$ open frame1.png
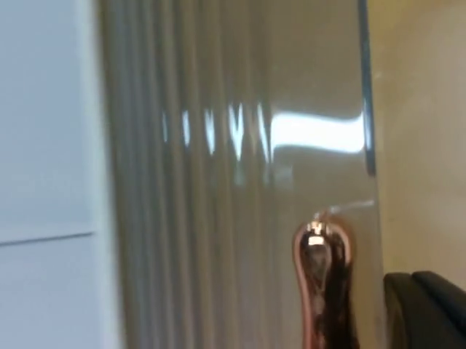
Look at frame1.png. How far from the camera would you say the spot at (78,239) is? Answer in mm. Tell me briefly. 436 mm or so.
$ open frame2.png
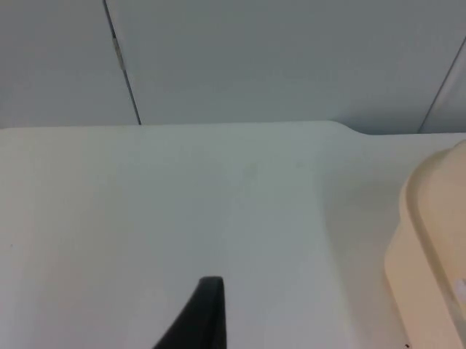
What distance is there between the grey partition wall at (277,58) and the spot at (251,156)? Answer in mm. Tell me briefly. Roughly 131 mm.
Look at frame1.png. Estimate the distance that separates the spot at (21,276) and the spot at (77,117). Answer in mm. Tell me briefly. ~157 mm
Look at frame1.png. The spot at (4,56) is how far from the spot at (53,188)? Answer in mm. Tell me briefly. Roughly 122 mm.
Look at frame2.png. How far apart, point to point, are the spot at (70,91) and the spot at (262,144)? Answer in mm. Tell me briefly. It's about 257 mm.
